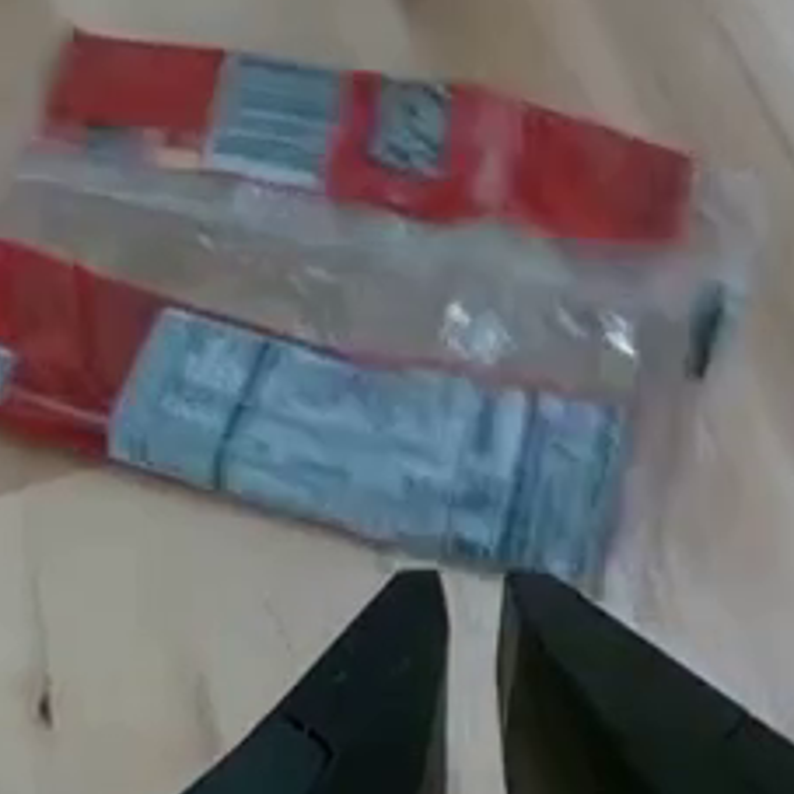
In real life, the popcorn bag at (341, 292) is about 17.7 centimeters long.
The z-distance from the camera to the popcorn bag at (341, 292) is 26.8 centimeters.
